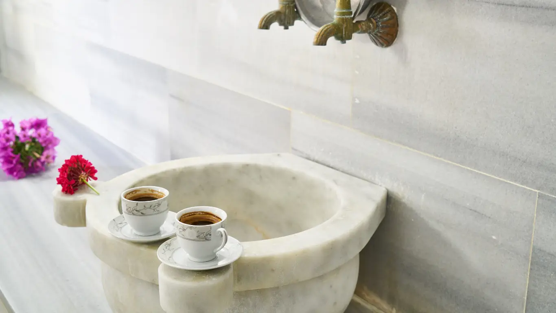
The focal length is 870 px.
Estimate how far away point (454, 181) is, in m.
1.250
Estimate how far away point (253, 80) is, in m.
1.604
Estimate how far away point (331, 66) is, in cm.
141.2
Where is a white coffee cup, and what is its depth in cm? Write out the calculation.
Pixel: (202, 234)
Endpoints: (193, 261), (212, 206)
Span in pixels = √((212 − 193)² + (261 − 206)²) = 58 px
Physical span ≈ 7.3 cm
Depth = focal length × physical span / span in pixels = 870 × 7.3 / 58 = 109.5 cm
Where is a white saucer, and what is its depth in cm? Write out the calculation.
Pixel: (185, 263)
Endpoints: (158, 256), (241, 254)
Span in pixels = √((241 − 158)² + (256 − 254)²) = 83 px
Physical span ≈ 10.8 cm
Depth = focal length × physical span / span in pixels = 870 × 10.8 / 83 = 113.2 cm
